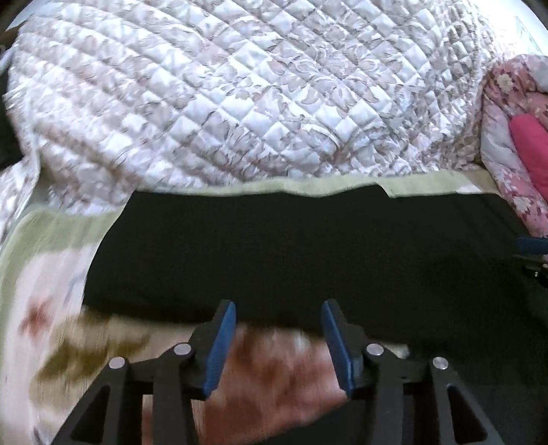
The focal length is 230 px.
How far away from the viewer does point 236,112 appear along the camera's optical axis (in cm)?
26.1

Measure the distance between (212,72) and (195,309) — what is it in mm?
265

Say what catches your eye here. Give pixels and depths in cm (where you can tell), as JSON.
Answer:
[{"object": "quilted pale bedspread", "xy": [224, 92], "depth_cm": 24.8}, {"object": "floral fleece blanket", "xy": [48, 324]}]

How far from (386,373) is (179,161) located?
30.4cm

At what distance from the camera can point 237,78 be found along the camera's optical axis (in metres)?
0.246

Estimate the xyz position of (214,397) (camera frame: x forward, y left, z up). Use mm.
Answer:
(124, 43, -123)

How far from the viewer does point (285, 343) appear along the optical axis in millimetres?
155

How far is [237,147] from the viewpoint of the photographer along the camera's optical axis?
0.926 ft

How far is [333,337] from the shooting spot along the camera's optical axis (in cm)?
8.5

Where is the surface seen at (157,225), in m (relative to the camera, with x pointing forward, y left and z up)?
(0.202, 0.112, -0.001)

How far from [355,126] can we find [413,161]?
0.489 ft

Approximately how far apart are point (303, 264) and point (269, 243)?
0.033 m

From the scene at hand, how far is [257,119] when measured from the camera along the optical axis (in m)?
0.270

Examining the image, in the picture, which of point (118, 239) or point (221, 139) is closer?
point (118, 239)

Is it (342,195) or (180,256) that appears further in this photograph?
(342,195)

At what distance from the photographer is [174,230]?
196 millimetres

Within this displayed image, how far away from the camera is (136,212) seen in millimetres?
217
